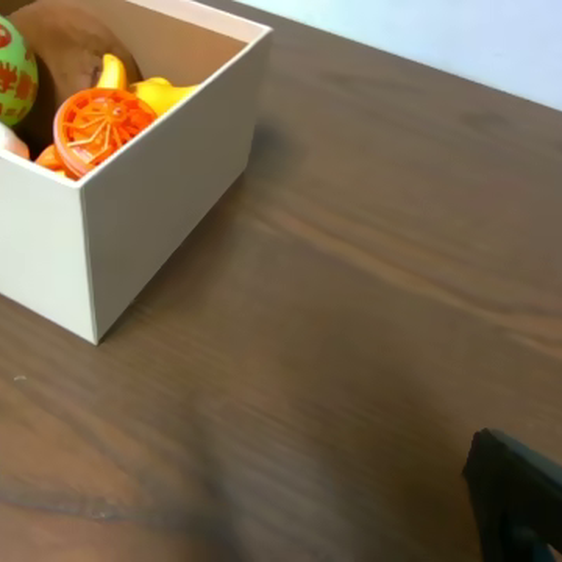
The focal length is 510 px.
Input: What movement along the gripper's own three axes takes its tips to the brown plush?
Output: 9.4 cm left, 7.8 cm up, 25.6 cm forward.
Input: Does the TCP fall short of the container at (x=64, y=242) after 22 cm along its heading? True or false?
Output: False.
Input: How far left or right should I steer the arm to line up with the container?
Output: 6.6 cm left.
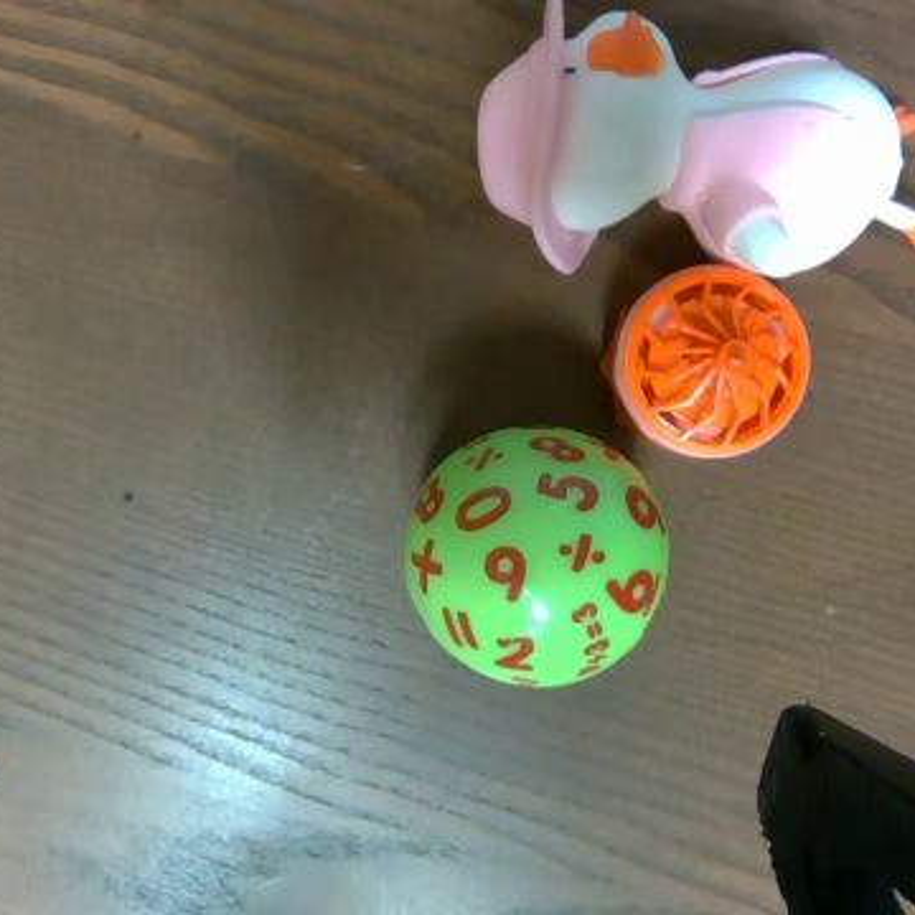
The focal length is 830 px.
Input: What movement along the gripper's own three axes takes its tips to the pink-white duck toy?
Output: 9.7 cm right, 5.4 cm up, 13.8 cm forward.
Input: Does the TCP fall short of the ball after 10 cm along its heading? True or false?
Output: False.
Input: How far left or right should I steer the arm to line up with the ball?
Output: 4.1 cm right.
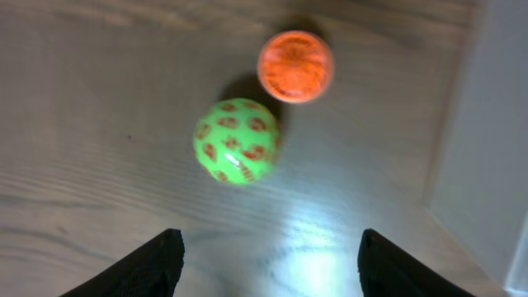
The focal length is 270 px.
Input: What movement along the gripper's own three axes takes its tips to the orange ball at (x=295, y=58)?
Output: 2.2 cm right, 4.5 cm up, 13.3 cm forward.
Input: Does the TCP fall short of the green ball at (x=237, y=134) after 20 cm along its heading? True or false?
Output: False.
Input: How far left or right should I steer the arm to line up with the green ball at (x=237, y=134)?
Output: 1.8 cm left.
